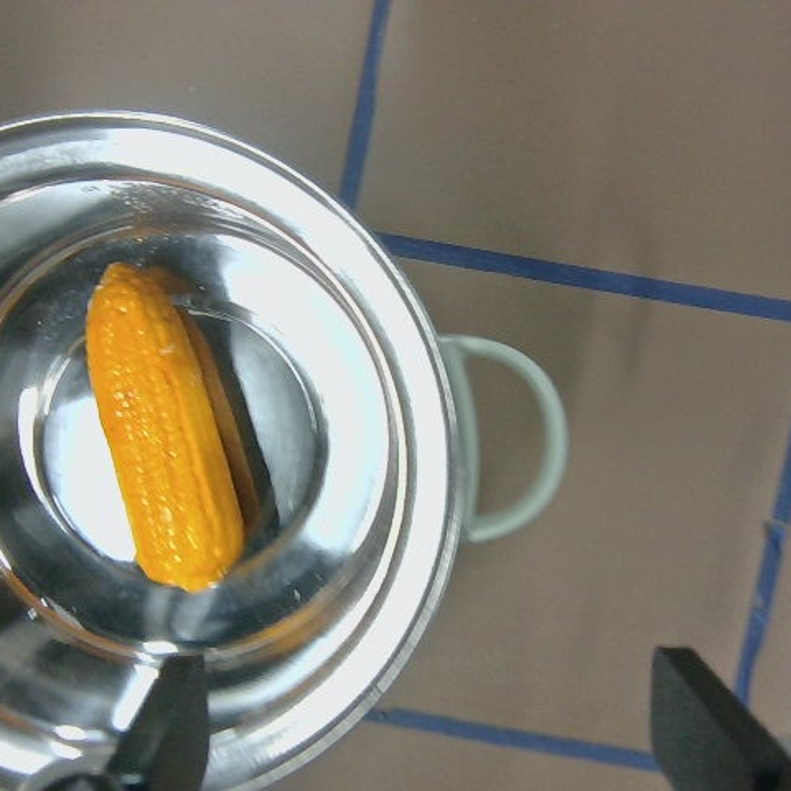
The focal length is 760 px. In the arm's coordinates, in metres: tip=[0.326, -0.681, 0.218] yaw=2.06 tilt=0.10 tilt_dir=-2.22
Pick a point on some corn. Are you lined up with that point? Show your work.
Corn: at (162, 430)
Where the gripper would land: (417, 572)
Offset right in the picture: about -0.099 m
Offset up in the picture: about 0.046 m
Picture right, in the arm's axes = (cos(yaw), sin(yaw)) = (cos(2.06), sin(2.06)) = (-0.470, 0.883)
Picture up, in the arm's axes = (-sin(yaw), cos(yaw)) = (-0.883, -0.470)
Move = offset right * picture right + offset up * picture up = -0.099 * (-0.470, 0.883) + 0.046 * (-0.883, -0.470) = (0.006, -0.109) m
Target = tip + move = (0.326, -0.681) + (0.006, -0.109) = (0.332, -0.790) m
Distance to move = sqrt(0.006^2 + (-0.109)^2) = 0.109 m
Lined up (within 0.02 m)? 0.109 >= 0.02, so no
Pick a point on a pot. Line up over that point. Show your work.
Pot: at (416, 427)
Where the gripper would land: (417, 572)
Offset right in the picture: about 0.000 m
Offset up in the picture: about 0.049 m
Picture right, in the arm's axes = (cos(yaw), sin(yaw)) = (cos(2.06), sin(2.06)) = (-0.470, 0.883)
Picture up, in the arm's axes = (-sin(yaw), cos(yaw)) = (-0.883, -0.470)
Move = offset right * picture right + offset up * picture up = 0.000 * (-0.470, 0.883) + 0.049 * (-0.883, -0.470) = (-0.043, -0.023) m
Target = tip + move = (0.326, -0.681) + (-0.043, -0.023) = (0.283, -0.704) m
Distance to move = sqrt((-0.043)^2 + (-0.023)^2) = 0.049 m
Lined up before moving (within 0.02 m)? 0.049 >= 0.02, so no
